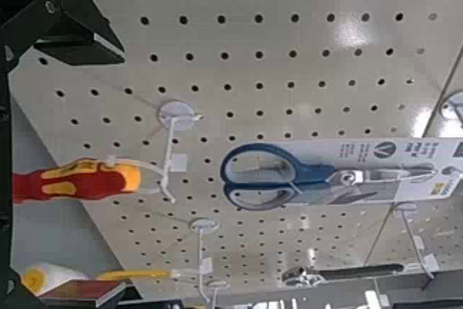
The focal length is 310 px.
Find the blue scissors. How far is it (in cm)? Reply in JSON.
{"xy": [297, 179], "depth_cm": 24.6}
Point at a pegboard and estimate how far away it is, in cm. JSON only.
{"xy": [307, 69], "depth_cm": 27.5}
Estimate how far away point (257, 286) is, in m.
0.577
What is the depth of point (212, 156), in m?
0.334
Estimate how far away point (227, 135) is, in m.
0.317
